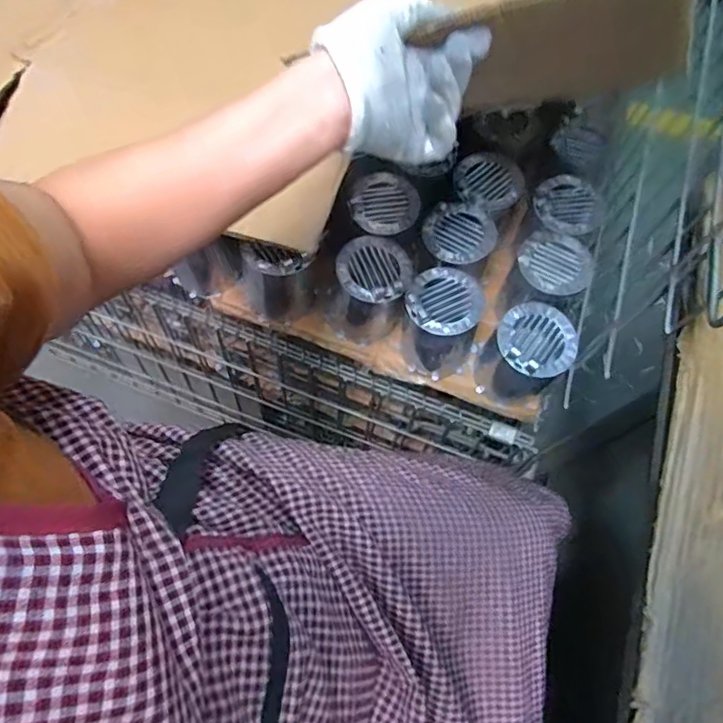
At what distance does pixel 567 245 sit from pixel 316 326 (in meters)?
0.323

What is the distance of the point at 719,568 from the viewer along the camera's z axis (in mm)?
349

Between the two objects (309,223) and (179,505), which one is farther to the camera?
(309,223)

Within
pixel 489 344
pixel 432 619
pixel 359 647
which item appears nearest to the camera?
pixel 359 647

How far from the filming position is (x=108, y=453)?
313mm

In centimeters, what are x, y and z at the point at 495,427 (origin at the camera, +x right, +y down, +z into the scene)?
(17.6, 8.7, 71.3)

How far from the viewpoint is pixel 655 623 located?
0.337m

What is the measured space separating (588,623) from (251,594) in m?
0.619

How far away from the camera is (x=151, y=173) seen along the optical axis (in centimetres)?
33.7

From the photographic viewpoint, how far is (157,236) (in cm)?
35.4

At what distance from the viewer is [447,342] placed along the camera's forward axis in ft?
1.978

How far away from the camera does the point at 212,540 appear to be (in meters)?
0.361

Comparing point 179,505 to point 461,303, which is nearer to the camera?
point 179,505

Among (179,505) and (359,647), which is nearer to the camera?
(179,505)

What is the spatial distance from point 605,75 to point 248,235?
1.621ft

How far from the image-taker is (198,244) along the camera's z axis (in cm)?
36.9

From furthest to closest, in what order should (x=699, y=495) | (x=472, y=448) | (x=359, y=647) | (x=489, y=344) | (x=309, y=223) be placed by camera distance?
1. (x=472, y=448)
2. (x=489, y=344)
3. (x=309, y=223)
4. (x=359, y=647)
5. (x=699, y=495)

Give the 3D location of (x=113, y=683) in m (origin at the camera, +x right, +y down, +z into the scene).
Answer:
(-0.086, 0.112, 0.189)

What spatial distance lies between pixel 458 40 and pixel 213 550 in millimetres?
369

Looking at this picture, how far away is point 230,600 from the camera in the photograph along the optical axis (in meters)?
0.340

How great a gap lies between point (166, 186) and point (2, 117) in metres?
0.471

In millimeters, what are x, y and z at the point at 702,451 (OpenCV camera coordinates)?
(237, 63, 378)

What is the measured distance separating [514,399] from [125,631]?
557mm
